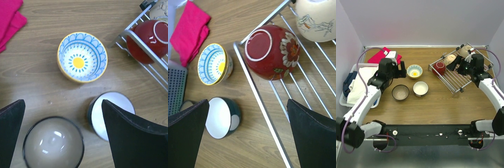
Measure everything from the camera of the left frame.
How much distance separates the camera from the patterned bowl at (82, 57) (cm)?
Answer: 36.4cm
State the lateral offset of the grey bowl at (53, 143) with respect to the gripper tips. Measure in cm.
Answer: 3.1cm to the left
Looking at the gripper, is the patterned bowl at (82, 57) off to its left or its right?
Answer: right
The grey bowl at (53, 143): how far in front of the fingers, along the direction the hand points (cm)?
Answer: 2.3cm
